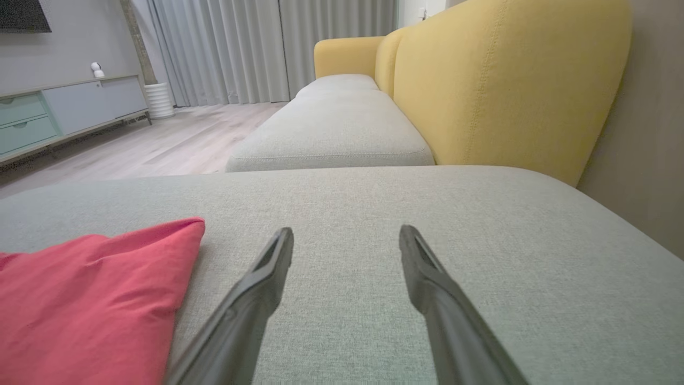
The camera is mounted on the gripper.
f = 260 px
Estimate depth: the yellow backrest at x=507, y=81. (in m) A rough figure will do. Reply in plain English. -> The depth of the yellow backrest at x=507, y=81 is 0.50 meters.
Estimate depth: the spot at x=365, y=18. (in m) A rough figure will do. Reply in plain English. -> The depth of the spot at x=365, y=18 is 3.21 meters.
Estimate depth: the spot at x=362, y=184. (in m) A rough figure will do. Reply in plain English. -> The depth of the spot at x=362, y=184 is 0.40 meters.
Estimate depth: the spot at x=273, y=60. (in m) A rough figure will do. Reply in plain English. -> The depth of the spot at x=273, y=60 is 3.45 meters.
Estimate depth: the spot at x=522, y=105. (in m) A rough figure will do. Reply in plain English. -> The depth of the spot at x=522, y=105 is 0.52 meters.
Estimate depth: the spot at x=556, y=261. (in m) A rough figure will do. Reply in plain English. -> The depth of the spot at x=556, y=261 is 0.25 meters.
